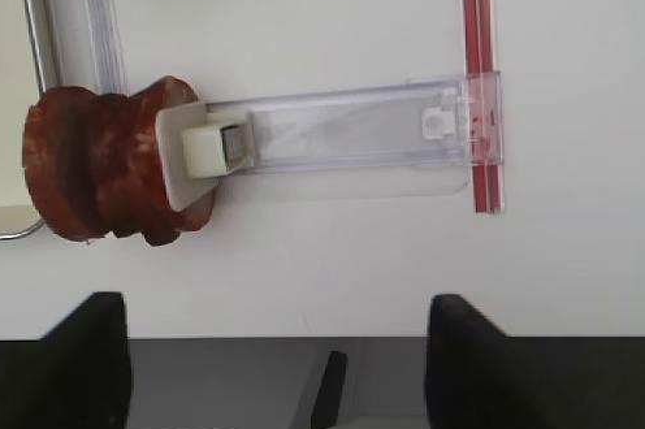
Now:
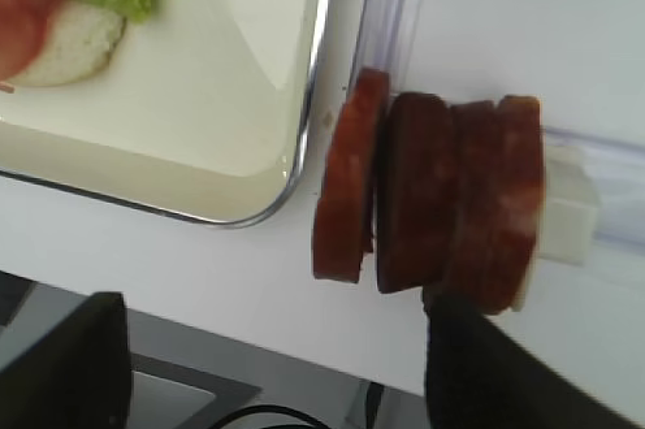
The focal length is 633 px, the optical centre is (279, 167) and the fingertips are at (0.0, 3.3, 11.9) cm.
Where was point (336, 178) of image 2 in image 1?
[32, 155]
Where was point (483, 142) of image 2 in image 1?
[131, 109]
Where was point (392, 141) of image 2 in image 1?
[85, 128]
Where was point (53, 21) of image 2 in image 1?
out of view
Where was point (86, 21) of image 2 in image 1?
out of view
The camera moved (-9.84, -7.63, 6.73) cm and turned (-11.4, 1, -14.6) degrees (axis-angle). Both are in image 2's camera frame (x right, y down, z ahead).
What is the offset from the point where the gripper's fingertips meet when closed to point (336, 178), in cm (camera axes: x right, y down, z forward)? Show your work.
In image 1: (32, 155)
Lens distortion: small
Corrected for the turn = (32, 155) rotated by (11.4, -1, 14.6) degrees = (38, -39)
Parallax in x = 38 - 336 = -298 px
Pixels from centre = 38 - 279 = -241 px
Depth = (focal length * move right - pixels from centre * move ahead) / parallax = (633 * (-9.84) - (-241) * 6.73) / (-298) = (-6228.72 - (-1621.93)) / (-298) = -4606.79 / (-298) = 15.5 cm
Right of the camera = (x - centre x) * depth / focal length = (336 - 279) * 15.5 / 633 = 1.4 cm
Down from the camera = (y - centre y) * depth / focal length = (178 - 167) * 15.5 / 633 = 0.3 cm
Offset = (right, down, depth) - fingertips = (1.4, 0.3, 15.5) - (0.0, 3.3, 11.9) = (1.4, -3.0, 3.6) cm
If I closed now, would that point be between the fingertips? no
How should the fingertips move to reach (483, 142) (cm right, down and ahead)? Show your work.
In image 1: (131, 109)
Lens distortion: small
Corrected for the turn = (131, 109) rotated by (11.4, -1, 14.6) degrees = (149, -61)
Parallax in x = 149 - 483 = -334 px
Pixels from centre = 149 - 279 = -130 px
Depth = (focal length * move right - pixels from centre * move ahead) / parallax = (633 * (-9.84) - (-130) * 6.73) / (-334) = (-6228.72 - (-874.9)) / (-334) = -5353.82 / (-334) = 16.0 cm
Right of the camera = (x - centre x) * depth / focal length = (483 - 279) * 16.0 / 633 = 5.2 cm
Down from the camera = (y - centre y) * depth / focal length = (142 - 167) * 16.0 / 633 = -0.6 cm
Offset = (right, down, depth) - fingertips = (5.2, -0.6, 16.0) - (0.0, 3.3, 11.9) = (5.2, -3.9, 4.1) cm
If I closed now, would that point be between the fingertips? no
